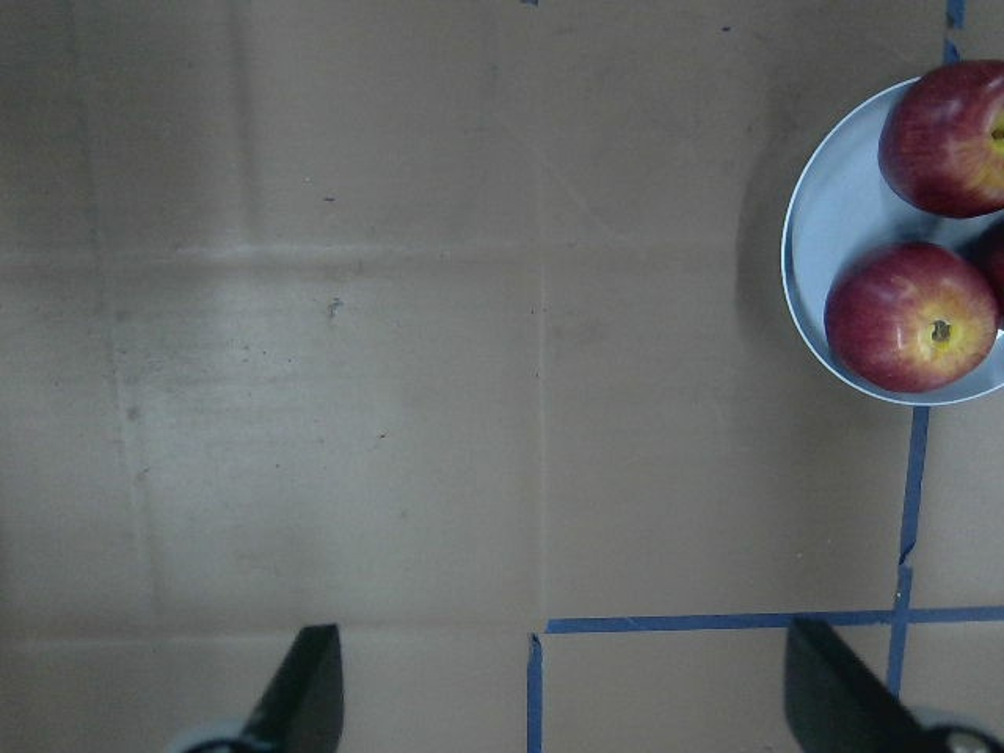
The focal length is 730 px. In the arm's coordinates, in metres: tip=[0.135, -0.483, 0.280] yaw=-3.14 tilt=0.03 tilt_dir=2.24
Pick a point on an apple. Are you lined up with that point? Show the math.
Apple: pixel (912, 317)
Where the gripper would land: (520, 414)
Error right in the picture ~ 0.196 m
Error up in the picture ~ 0.058 m
Picture right, in the arm's axes = (cos(yaw), sin(yaw)) = (cos(-3.14), sin(-3.14)) = (-1.000, -0.002)
Picture up, in the arm's axes = (-sin(yaw), cos(yaw)) = (0.002, -1.000)
Move = error right * picture right + error up * picture up = 0.196 * (-1.000, -0.002) + 0.058 * (0.002, -1.000) = (-0.196, -0.058) m
Goal = tip + move = (0.135, -0.483) + (-0.196, -0.058) = (-0.061, -0.541) m
Length of the move = sqrt((-0.196)**2 + (-0.058)**2) = 0.204 m
Lined up (within 0.02 m)? 0.204 >= 0.02, so no
